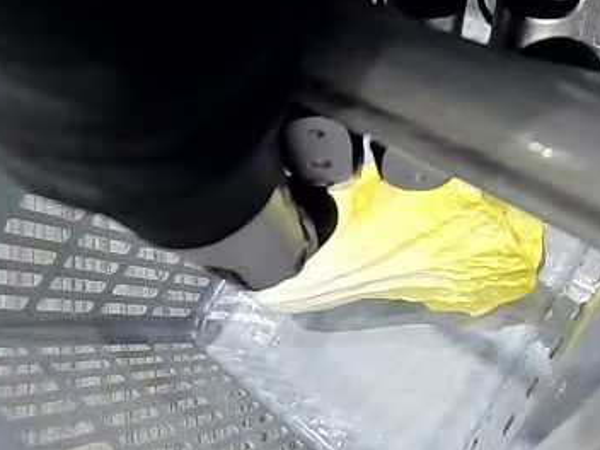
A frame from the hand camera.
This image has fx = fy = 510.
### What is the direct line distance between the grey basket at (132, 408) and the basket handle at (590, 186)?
28.9 centimetres

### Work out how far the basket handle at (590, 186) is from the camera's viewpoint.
5.4 centimetres

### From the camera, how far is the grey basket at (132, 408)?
29.3 centimetres

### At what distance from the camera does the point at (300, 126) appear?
9.1 centimetres

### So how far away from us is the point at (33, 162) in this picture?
6.7 centimetres

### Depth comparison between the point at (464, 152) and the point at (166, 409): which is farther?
The point at (166, 409)

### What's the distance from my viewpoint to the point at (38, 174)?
6.9 centimetres

